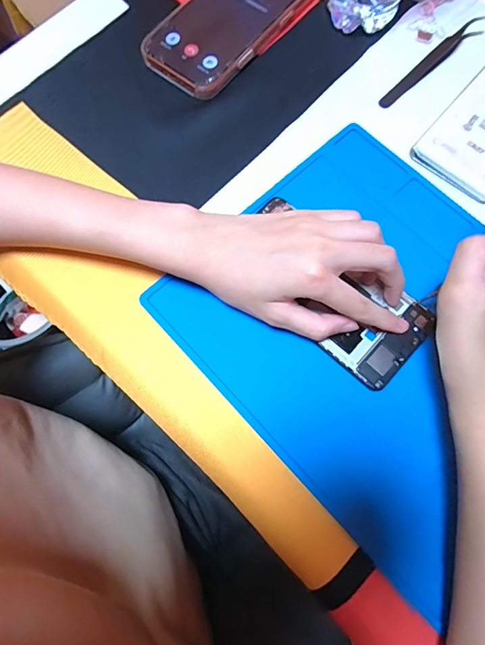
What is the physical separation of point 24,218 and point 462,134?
1.075 ft

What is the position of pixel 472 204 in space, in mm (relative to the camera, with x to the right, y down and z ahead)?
(177, -90, 313)

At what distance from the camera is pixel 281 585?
409 millimetres

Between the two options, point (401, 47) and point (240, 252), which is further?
point (401, 47)

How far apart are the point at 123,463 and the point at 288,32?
0.446 m

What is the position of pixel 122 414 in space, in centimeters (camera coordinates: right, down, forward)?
(-16.7, 12.9, 52.0)

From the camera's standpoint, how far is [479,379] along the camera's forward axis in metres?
0.203

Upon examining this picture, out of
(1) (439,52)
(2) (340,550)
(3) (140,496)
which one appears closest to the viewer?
(2) (340,550)

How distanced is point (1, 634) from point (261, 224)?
0.291m

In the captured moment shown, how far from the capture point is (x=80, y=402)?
1.563 ft

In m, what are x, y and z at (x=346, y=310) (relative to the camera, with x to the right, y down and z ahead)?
(0.064, -0.007, 0.246)

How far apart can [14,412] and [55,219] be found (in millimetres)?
182

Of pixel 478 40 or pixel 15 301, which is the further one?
pixel 15 301

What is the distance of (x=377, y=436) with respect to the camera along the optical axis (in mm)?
250

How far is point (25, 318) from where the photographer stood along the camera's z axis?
864mm

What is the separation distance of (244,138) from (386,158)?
11.3 centimetres

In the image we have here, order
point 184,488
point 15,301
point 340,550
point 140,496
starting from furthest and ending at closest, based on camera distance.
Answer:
point 15,301 → point 184,488 → point 140,496 → point 340,550

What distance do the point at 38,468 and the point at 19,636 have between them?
5.45 inches

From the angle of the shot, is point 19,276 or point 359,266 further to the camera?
point 19,276

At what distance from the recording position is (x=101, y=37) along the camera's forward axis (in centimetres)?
37.0

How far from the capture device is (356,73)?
13.97 inches

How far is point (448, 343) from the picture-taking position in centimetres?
21.5

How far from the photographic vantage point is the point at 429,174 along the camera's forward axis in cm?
31.9
